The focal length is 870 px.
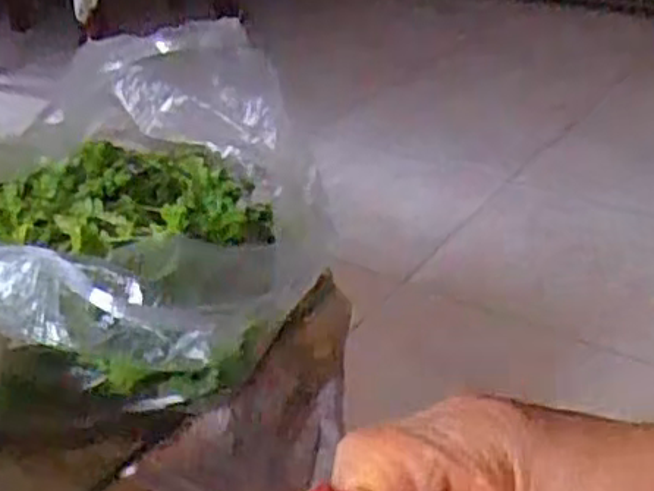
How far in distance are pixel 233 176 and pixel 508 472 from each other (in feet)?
1.395

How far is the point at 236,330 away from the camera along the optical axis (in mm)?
437

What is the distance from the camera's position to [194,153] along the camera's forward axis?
0.602 m

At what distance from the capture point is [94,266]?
16.82 inches

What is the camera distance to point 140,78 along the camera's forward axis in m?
0.587

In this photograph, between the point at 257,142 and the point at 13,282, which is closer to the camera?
the point at 13,282

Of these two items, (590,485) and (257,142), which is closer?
(590,485)

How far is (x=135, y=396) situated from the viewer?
0.463 meters

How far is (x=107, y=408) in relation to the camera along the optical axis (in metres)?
0.463

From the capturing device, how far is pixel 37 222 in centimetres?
54.8

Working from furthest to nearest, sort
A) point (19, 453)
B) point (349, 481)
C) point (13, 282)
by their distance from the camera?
point (19, 453)
point (13, 282)
point (349, 481)

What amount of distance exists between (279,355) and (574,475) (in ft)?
1.212

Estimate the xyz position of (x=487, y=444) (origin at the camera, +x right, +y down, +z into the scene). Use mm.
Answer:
(35, 44, 191)

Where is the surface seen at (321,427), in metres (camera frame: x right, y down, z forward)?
(-0.004, 0.128, 0.607)

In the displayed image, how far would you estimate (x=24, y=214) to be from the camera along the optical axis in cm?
54.7

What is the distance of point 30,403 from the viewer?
454 millimetres

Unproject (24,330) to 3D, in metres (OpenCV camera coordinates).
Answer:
(-0.146, 0.041, 0.409)

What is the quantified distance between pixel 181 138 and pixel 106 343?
0.221 metres

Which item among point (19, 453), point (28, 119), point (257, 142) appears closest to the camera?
point (19, 453)

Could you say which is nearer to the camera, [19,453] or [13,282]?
[13,282]

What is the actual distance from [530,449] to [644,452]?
28 millimetres

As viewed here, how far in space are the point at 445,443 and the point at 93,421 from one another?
1.040 ft

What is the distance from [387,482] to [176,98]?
1.470ft
